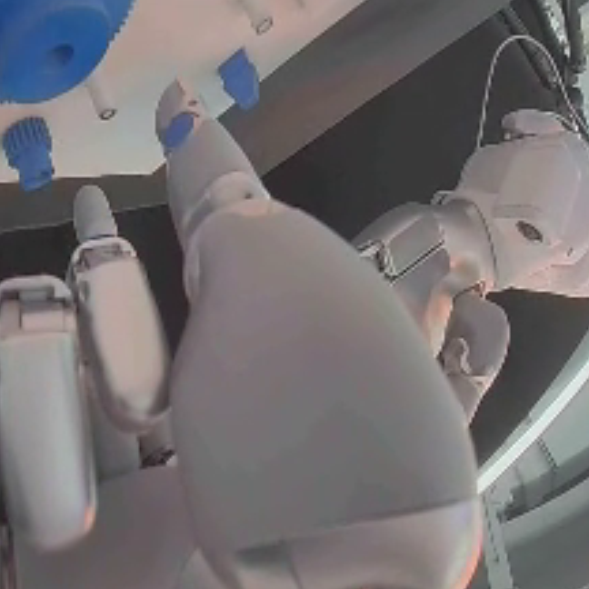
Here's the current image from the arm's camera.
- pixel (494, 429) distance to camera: 124.5 cm
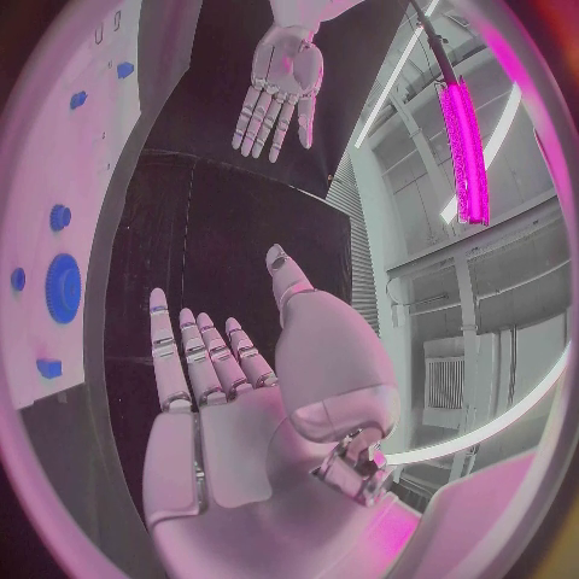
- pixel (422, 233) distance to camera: 201.4 cm
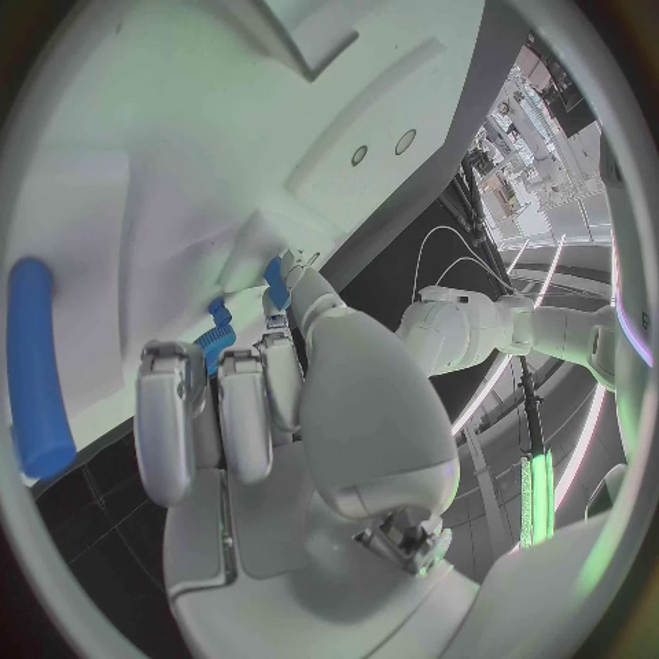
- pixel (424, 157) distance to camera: 16.1 cm
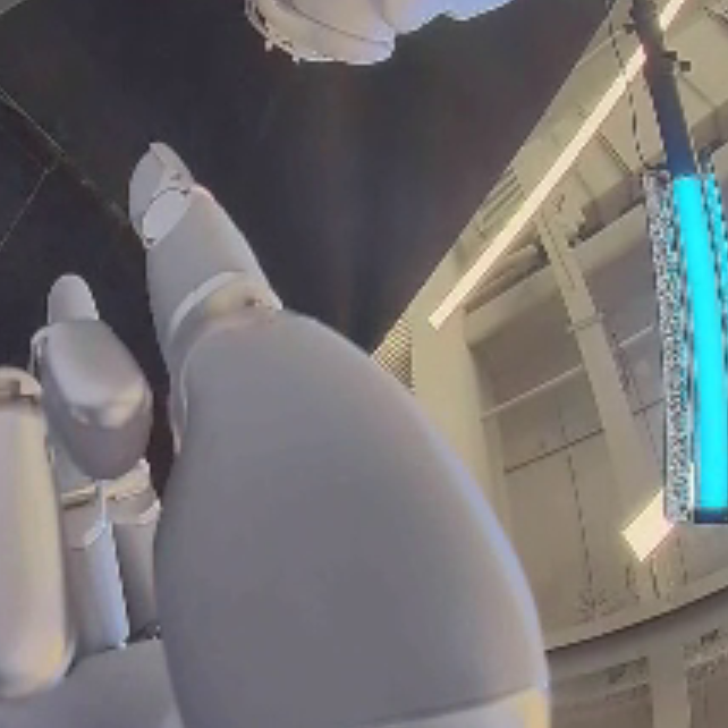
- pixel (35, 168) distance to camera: 70.7 cm
